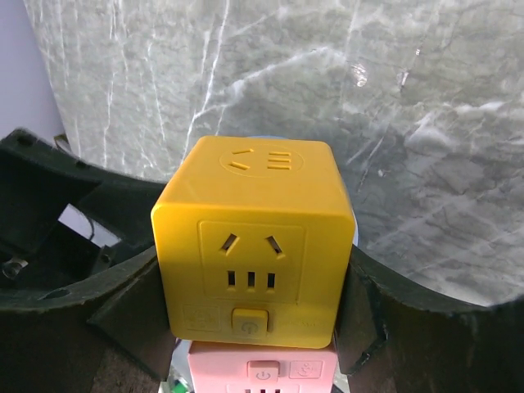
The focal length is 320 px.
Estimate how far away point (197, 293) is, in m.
0.102
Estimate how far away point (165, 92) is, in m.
0.302
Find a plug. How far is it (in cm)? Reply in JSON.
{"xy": [254, 219], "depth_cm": 8.8}
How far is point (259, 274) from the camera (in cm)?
9.6
